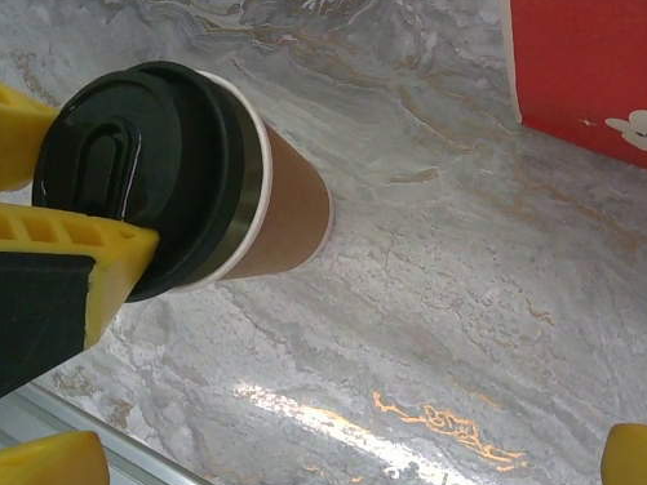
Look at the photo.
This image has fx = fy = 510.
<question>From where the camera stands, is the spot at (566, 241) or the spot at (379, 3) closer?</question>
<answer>The spot at (566, 241).</answer>
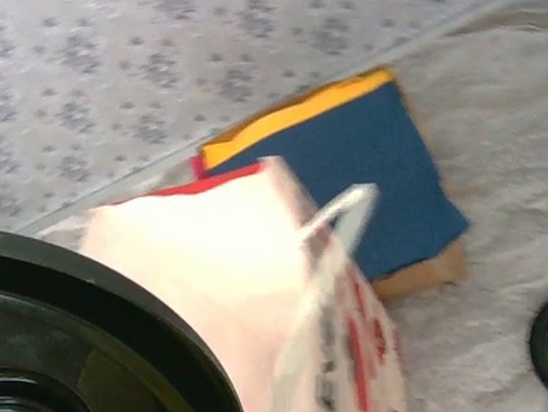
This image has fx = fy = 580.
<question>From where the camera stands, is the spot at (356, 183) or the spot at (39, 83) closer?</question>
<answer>The spot at (356, 183).</answer>
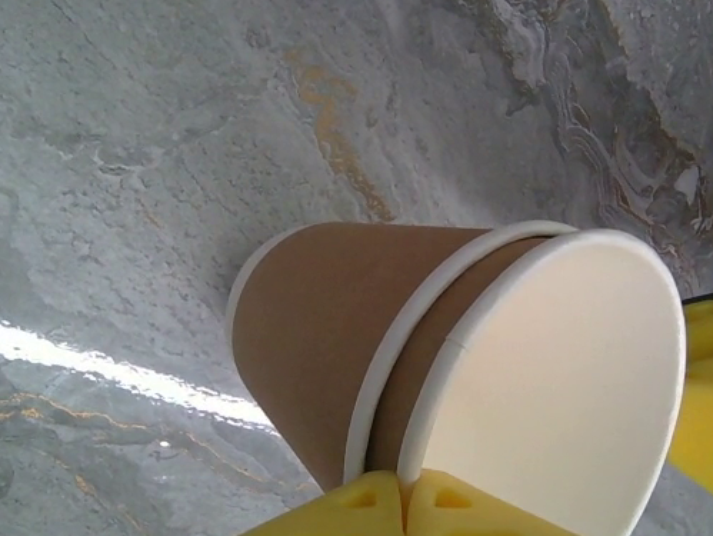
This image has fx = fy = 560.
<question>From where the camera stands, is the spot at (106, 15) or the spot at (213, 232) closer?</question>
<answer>The spot at (106, 15).</answer>
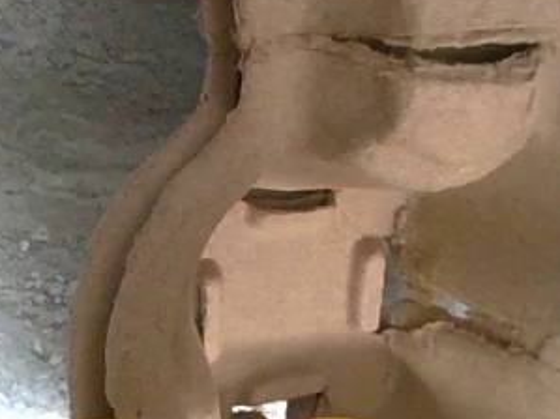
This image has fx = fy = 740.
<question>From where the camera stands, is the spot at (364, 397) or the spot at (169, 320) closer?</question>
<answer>The spot at (169, 320).</answer>
